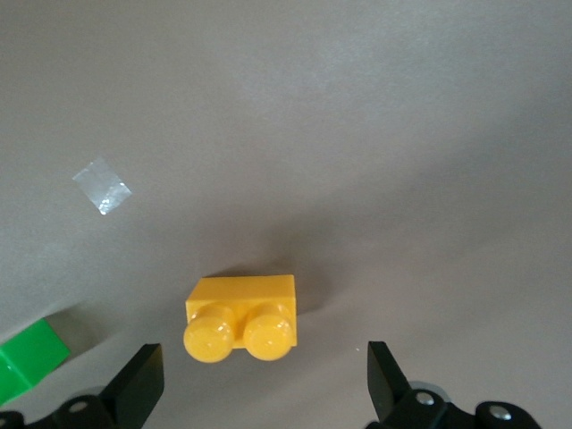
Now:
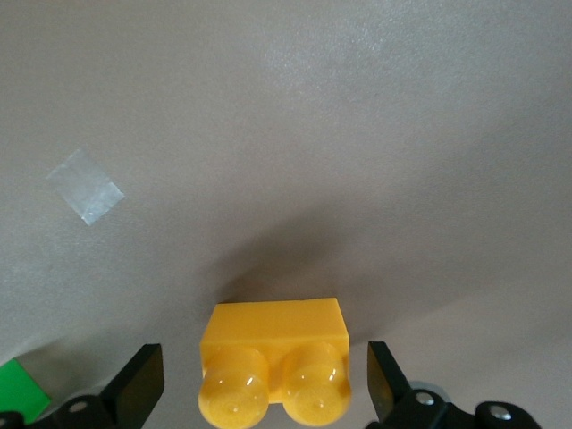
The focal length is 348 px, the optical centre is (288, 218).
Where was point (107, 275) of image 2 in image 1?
[117, 254]
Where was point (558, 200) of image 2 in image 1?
[461, 202]
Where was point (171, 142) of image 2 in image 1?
[168, 153]
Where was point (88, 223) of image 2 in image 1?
[104, 213]
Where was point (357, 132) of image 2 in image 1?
[308, 148]
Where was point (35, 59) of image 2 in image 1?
[68, 91]
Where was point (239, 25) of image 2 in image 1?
[219, 68]
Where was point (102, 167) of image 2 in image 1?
[115, 171]
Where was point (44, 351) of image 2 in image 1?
[66, 313]
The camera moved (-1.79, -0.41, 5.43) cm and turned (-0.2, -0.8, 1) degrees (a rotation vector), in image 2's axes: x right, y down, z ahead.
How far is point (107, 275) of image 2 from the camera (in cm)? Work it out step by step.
Same point in image 1: (117, 254)
Lens distortion: small
Without the rotation = (117, 254) rotated by (0.2, 0.8, -1) degrees = (124, 255)
Disparity in y = 255 - 275 = -20 px
Pixels from centre = 255 - 218 = 37 px
Depth = (focal length * move down - pixels from centre * move ahead) / disparity = (348 * (-0.41) - 37 * 5.43) / (-20) = (-142.68 - 200.91) / (-20) = -343.59 / (-20) = 17.2 cm
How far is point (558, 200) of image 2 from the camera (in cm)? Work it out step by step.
Same point in image 1: (461, 202)
Lens distortion: small
Without the rotation = (461, 202) rotated by (0.2, 0.8, -1) degrees = (467, 198)
Disparity in x = 467 - 558 = -91 px
Pixels from centre = 467 - 288 = 179 px
Depth = (focal length * move right - pixels from centre * move ahead) / disparity = (348 * (-1.79) - 179 * 5.43) / (-91) = (-622.92 - 971.97) / (-91) = -1594.89 / (-91) = 17.5 cm
